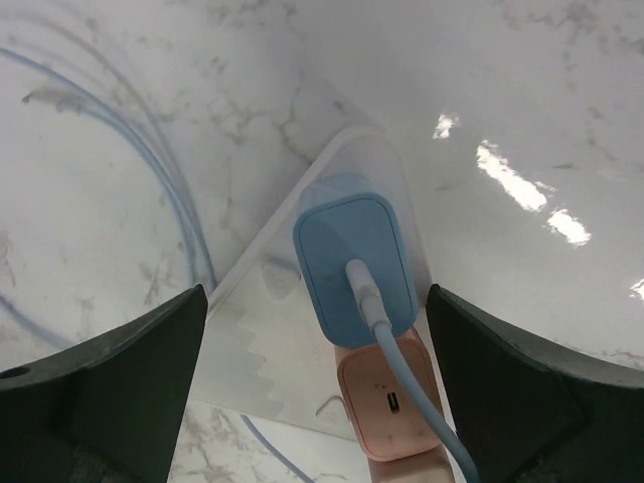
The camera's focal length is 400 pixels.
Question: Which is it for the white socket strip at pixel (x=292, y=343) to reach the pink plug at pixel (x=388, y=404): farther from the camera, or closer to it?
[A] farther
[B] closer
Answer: B

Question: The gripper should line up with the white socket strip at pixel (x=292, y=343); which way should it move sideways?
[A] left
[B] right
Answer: A

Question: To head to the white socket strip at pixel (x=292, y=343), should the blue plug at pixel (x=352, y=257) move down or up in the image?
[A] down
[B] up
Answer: A

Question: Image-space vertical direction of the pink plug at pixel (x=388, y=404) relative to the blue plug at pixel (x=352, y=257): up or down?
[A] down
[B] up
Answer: A

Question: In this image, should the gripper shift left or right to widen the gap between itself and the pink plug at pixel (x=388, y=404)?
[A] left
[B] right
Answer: A

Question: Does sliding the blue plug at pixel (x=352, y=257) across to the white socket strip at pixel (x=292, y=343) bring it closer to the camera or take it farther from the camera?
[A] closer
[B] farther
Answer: B

